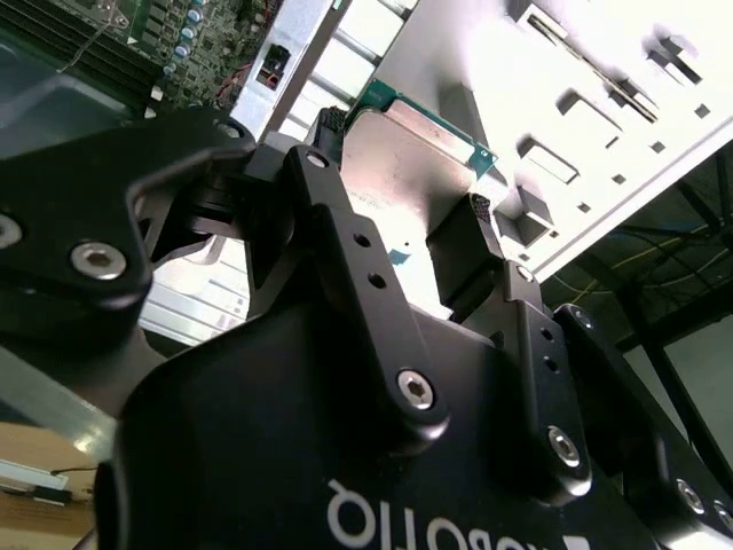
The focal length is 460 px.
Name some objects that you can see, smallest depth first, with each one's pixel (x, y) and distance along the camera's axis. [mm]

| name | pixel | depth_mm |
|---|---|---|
| green circuit board | [378, 94] | 134 |
| white metal panel | [296, 24] | 189 |
| green circuit board | [197, 46] | 337 |
| white metal panel | [518, 78] | 359 |

